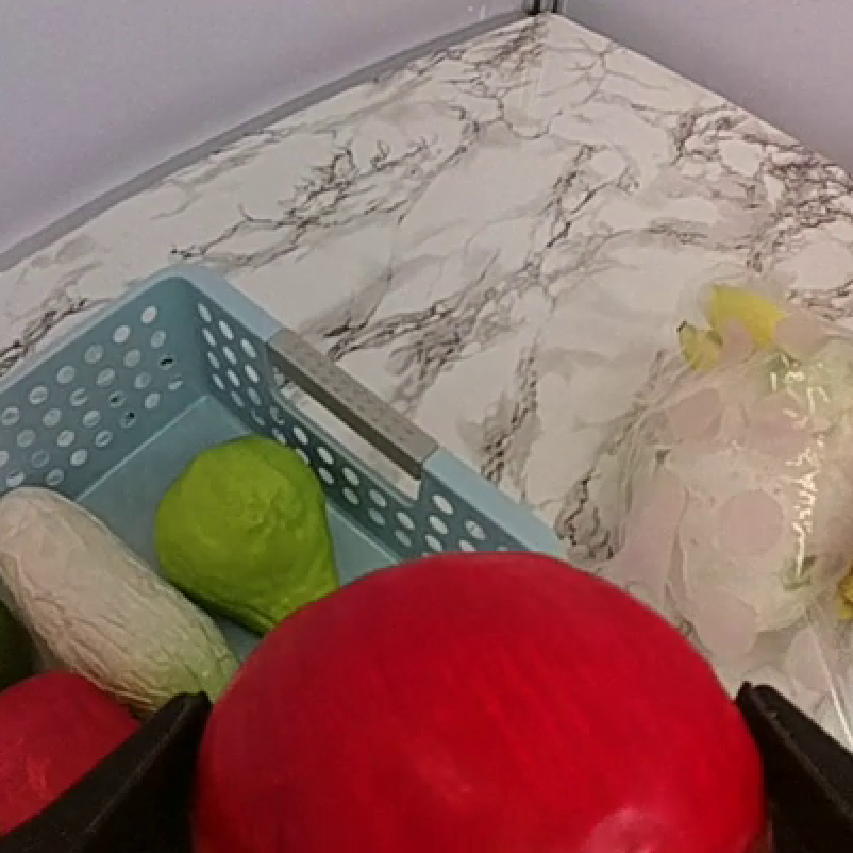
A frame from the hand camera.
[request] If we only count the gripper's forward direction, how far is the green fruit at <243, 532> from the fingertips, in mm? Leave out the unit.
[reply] 135
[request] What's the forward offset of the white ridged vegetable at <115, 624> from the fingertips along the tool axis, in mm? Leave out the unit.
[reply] 103
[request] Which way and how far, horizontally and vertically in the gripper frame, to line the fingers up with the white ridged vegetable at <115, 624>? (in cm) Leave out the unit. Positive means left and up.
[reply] +12.6, -9.0
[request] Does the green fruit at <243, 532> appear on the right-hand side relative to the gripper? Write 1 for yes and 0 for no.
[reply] 0
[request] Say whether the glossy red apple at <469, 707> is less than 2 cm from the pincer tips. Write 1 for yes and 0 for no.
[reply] 0
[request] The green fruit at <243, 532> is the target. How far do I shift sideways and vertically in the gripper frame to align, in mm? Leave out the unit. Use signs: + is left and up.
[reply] +81, -69
